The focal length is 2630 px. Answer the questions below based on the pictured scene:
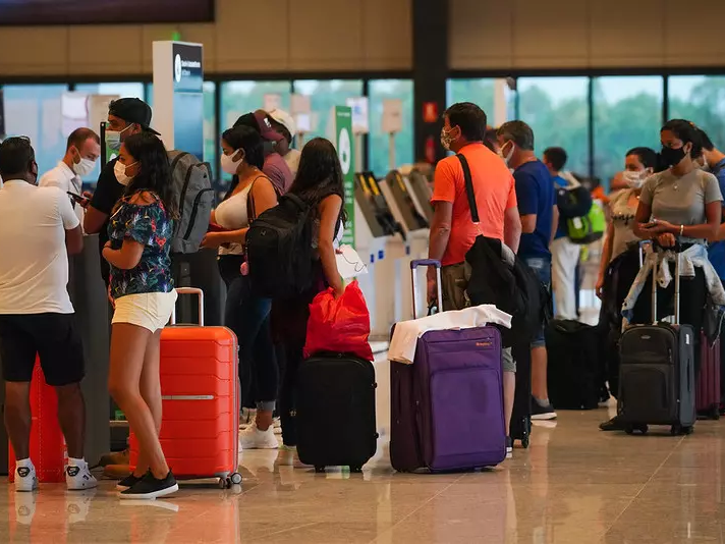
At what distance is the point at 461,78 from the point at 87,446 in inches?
1273

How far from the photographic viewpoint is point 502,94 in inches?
960

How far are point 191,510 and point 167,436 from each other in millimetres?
855

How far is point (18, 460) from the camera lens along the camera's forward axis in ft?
32.3

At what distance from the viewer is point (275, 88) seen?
4315cm

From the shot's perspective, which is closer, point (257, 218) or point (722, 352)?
point (257, 218)

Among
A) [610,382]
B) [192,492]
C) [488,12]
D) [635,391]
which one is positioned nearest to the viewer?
[192,492]

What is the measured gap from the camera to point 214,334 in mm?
9668

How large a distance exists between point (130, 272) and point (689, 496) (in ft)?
7.08

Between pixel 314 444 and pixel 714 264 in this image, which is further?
pixel 714 264

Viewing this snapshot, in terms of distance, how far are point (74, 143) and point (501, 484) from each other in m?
3.71

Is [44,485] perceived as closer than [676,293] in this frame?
Yes

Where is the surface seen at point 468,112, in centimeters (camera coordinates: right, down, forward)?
(45, -68, 1126)

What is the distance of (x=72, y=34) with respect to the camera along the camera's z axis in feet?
143

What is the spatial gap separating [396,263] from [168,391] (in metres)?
11.8

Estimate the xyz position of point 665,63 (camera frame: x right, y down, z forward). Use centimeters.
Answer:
(484, -333, 4211)

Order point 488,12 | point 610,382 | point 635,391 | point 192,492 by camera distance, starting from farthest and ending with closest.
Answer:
point 488,12 > point 610,382 > point 635,391 > point 192,492

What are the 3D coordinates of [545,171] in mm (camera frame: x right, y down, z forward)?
(933, -512, 13452)

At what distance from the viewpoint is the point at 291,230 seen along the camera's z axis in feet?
34.7

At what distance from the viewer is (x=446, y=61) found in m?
41.9

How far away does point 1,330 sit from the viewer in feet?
31.7

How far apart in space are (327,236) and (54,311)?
4.89 feet

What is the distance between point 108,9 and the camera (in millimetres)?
37580
